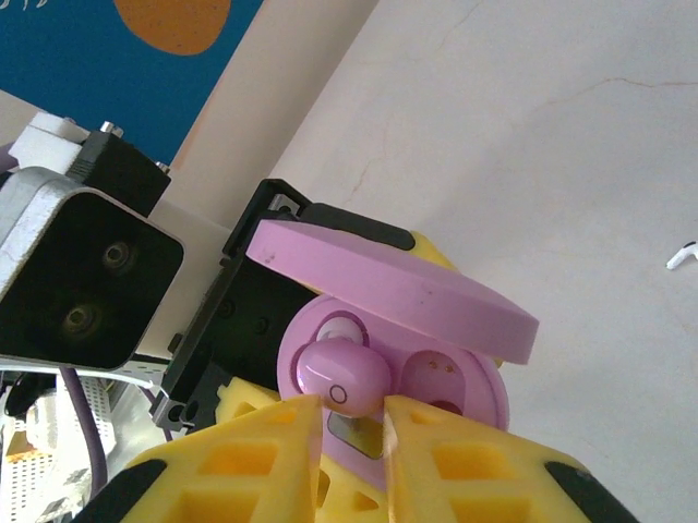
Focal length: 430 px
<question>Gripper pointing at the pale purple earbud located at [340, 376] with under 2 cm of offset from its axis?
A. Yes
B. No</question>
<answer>A</answer>
